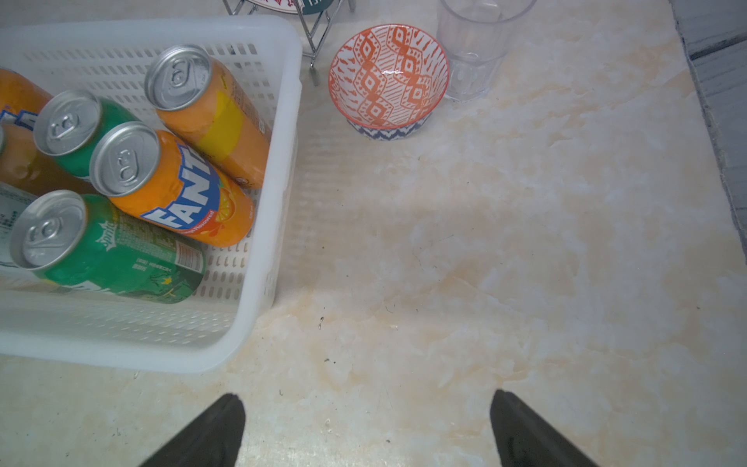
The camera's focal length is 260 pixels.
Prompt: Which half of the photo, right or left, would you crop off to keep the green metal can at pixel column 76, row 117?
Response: right

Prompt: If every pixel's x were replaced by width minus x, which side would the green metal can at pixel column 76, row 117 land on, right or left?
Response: right

